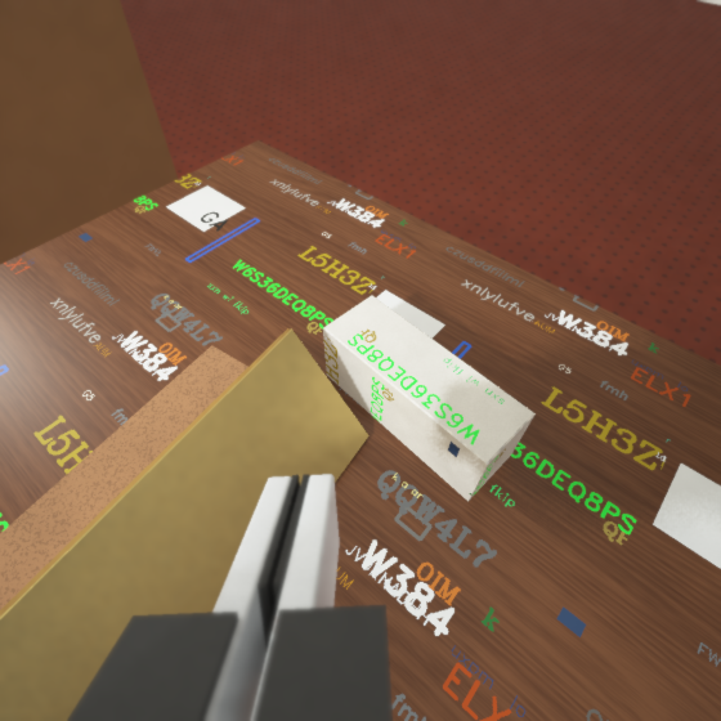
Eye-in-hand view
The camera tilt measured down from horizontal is 52 deg.
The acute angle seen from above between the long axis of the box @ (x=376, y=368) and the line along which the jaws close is 48 deg.
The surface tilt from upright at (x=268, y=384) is 38 deg.
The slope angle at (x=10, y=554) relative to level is 0 deg.
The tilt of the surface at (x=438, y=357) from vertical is 90 deg.
